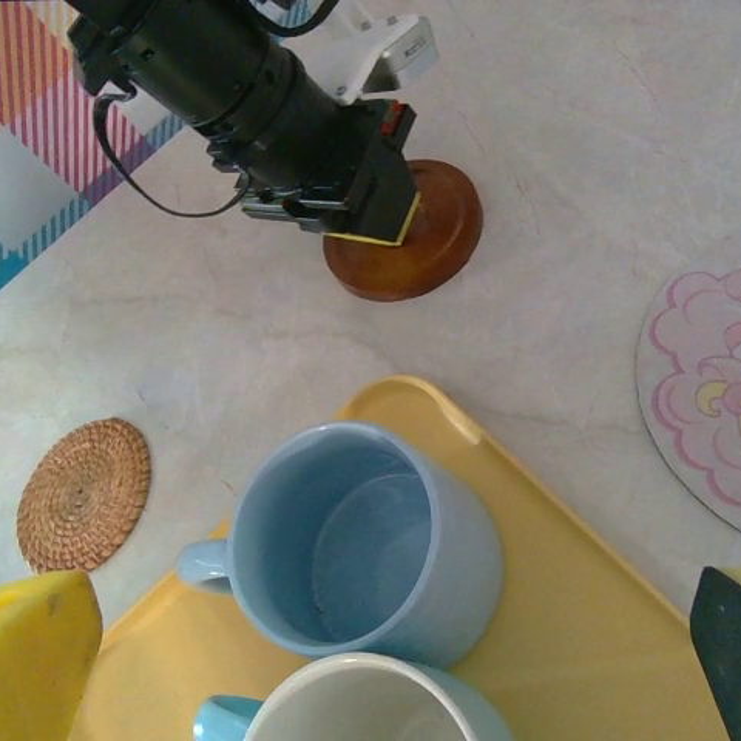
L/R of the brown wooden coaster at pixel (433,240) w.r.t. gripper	right
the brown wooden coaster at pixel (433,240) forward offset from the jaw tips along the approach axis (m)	0.300
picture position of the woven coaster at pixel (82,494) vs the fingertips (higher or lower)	higher
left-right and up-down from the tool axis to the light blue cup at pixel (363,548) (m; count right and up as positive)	(-0.014, -0.145)
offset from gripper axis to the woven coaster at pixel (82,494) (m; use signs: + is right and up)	(-0.204, -0.176)
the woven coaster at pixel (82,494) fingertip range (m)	0.370
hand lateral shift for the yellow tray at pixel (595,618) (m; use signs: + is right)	0.088
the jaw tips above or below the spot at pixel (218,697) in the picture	above
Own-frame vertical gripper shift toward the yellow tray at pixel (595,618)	down
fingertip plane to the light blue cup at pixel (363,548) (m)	0.170
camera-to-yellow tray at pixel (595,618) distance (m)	0.261
